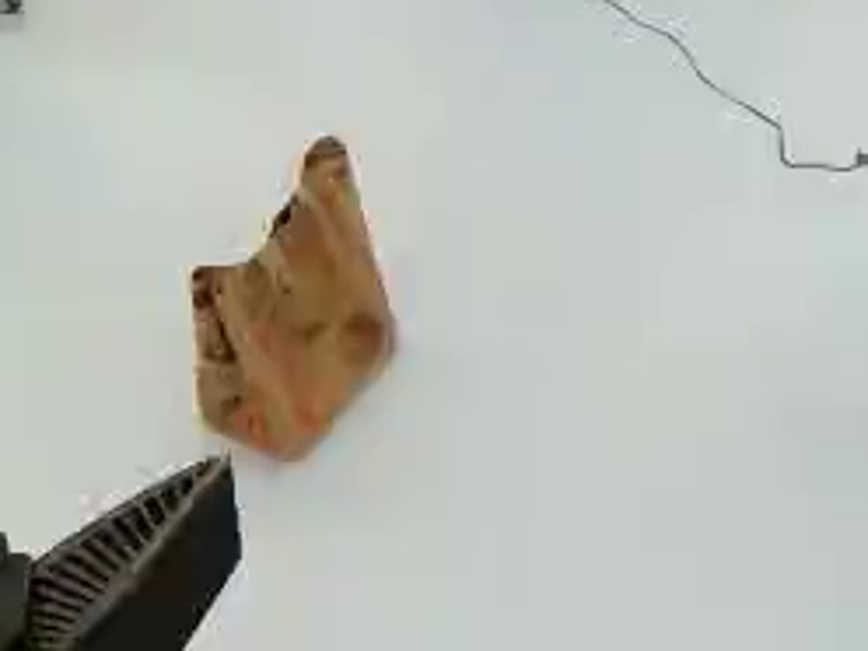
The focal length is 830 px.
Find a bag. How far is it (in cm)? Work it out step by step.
Pixel: (295, 309)
Endpoints: (200, 418), (370, 232)
Span in the image = √((370 - 200)² + (418 - 232)²) = 252 px
Actual span ≈ 38.7 cm
Distance = focal length × actual span / span in the image = 830 × 38.7 / 252 = 127.5 cm
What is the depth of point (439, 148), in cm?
197.1
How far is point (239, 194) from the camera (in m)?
1.816
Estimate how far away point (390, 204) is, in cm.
179.9
